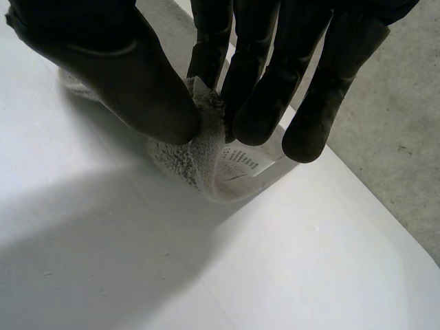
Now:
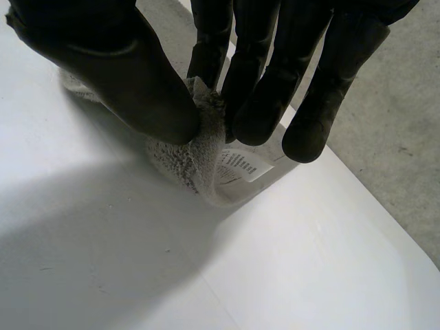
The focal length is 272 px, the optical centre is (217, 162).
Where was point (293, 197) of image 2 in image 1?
[291, 198]
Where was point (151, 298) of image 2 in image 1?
[151, 301]
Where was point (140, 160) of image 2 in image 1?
[139, 165]
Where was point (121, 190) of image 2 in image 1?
[121, 196]
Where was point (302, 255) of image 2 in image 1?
[301, 256]
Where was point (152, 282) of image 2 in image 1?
[152, 286]
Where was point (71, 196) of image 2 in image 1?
[73, 204]
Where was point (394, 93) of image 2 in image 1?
[393, 92]
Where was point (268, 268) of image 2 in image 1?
[266, 269]
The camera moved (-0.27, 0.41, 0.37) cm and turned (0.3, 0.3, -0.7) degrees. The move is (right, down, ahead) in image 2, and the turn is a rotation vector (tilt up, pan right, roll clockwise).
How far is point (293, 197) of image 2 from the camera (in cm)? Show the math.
Same point in image 1: (291, 198)
Lens distortion: small
Corrected for the turn = (291, 198) rotated by (-0.3, -0.3, 0.7) degrees = (289, 200)
Disparity in x = 289 - 293 = -4 px, too small to triangulate
Depth ≈ 30.8 cm
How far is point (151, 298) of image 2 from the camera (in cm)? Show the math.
Same point in image 1: (151, 301)
Lens distortion: small
Corrected for the turn = (151, 301) rotated by (-0.3, -0.3, 0.7) degrees = (148, 302)
Disparity in y = 302 - 298 = 4 px, too small to triangulate
Depth ≈ 13.5 cm
